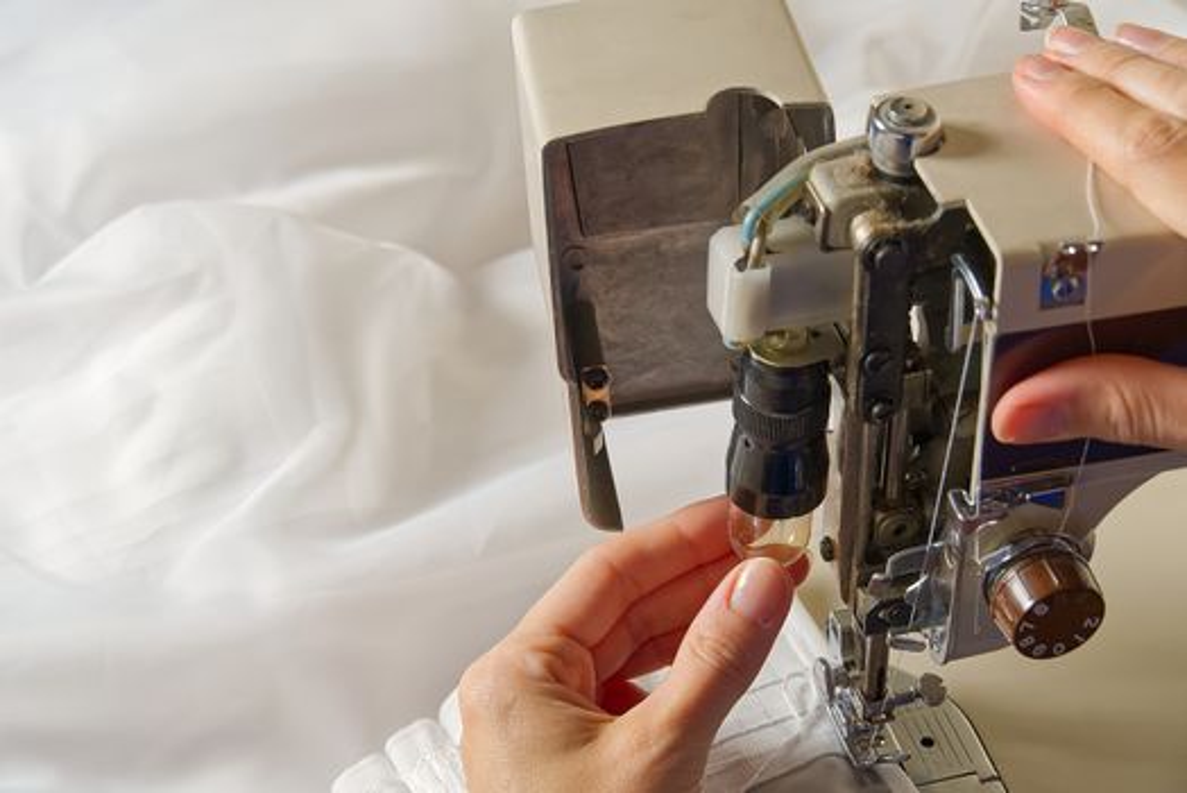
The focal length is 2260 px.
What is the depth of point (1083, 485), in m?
0.428
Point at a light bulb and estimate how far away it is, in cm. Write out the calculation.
Position in the image: (769, 535)
Opposite edges: (730, 529), (809, 540)
Apparent size = √((809 - 730)² + (540 - 529)²) = 80 px
Actual size ≈ 1.7 cm
Distance from the camera = focal length · actual size / apparent size = 2260 · 1.7 / 80 = 48.0 cm
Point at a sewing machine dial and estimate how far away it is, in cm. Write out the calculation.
Position in the image: (1047, 603)
Opposite edges: (991, 601), (1104, 606)
Apparent size = √((1104 - 991)² + (606 - 601)²) = 113 px
Actual size ≈ 2.1 cm
Distance from the camera = focal length · actual size / apparent size = 2260 · 2.1 / 113 = 42.0 cm
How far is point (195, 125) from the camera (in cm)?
69.0
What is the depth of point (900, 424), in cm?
42.4
